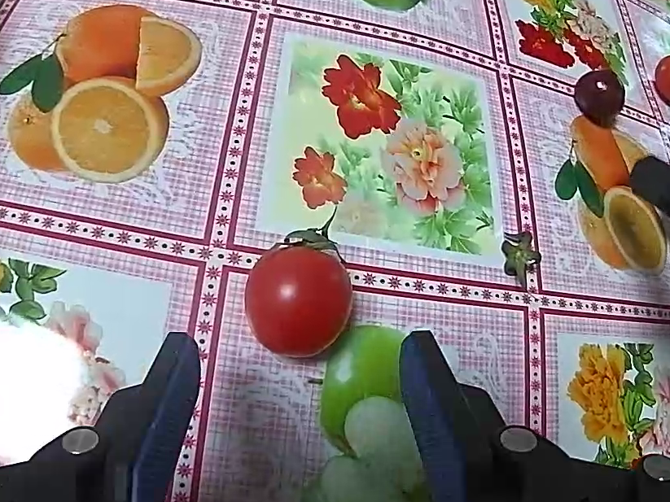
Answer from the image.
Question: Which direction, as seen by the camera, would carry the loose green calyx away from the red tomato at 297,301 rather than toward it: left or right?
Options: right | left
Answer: right

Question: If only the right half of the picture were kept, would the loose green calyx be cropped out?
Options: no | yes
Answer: no

